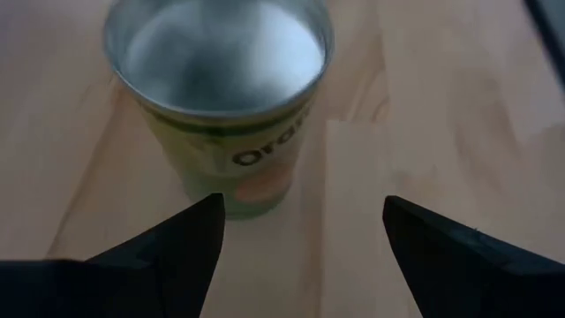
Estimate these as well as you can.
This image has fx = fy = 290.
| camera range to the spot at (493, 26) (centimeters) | 26.3 |
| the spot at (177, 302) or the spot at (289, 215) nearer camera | spot at (177, 302) |
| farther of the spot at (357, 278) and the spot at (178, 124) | spot at (357, 278) |
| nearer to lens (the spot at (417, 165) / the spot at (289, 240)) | spot at (289, 240) |
